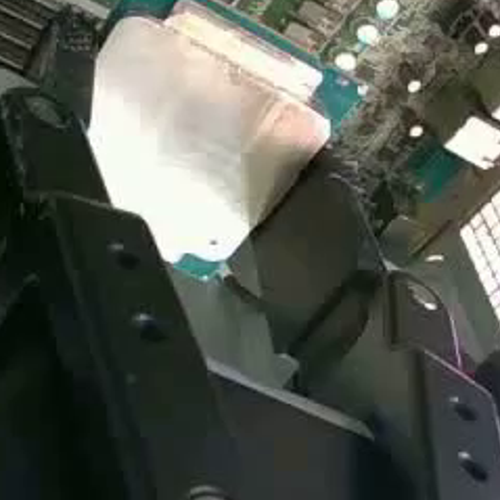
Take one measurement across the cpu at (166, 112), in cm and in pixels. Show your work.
Actual size ≈ 4.1 cm
Endpoints: (94, 67), (288, 188)
Apparent size = √((288 - 94)² + (188 - 67)²) = 229 px
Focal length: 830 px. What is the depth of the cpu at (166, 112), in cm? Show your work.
Distance from the camera = focal length · actual size / apparent size = 830 · 4.1 / 229 = 14.9 cm
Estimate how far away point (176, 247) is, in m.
0.158
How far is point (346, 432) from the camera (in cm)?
9.0
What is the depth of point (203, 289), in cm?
32.8
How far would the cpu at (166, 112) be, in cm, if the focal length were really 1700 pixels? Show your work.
Distance from the camera = focal length · actual size / apparent size = 1700 · 4.1 / 229 = 30.4 cm
